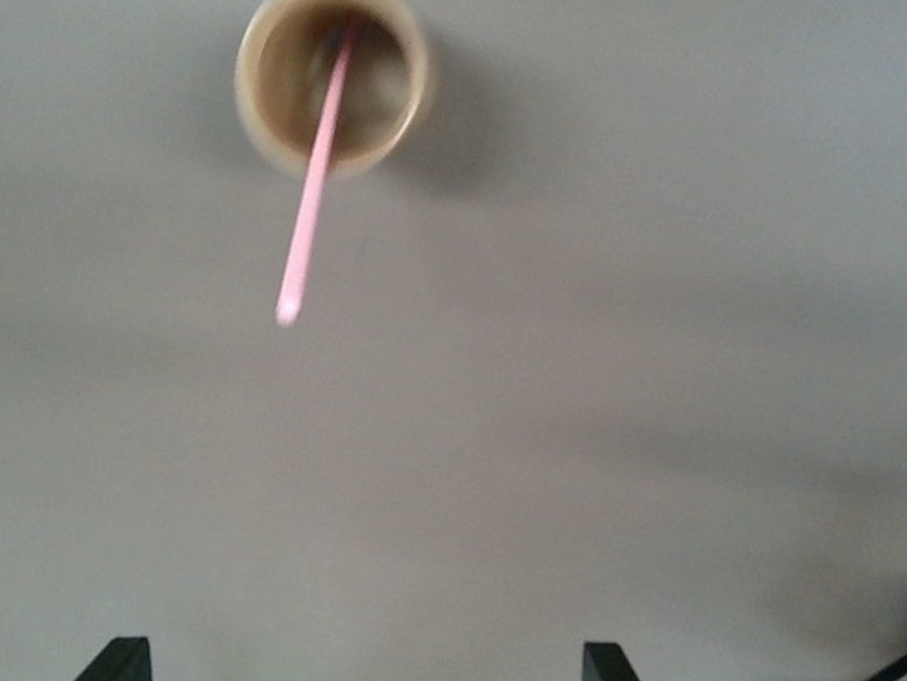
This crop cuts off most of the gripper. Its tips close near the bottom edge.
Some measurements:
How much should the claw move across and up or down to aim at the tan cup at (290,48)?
Left: 5.4cm, up: 20.8cm.
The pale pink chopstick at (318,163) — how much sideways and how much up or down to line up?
Left: 3.4cm, up: 14.2cm.
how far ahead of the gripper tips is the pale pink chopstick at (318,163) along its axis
17.8cm.
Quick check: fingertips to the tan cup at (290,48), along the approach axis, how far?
22.8cm.
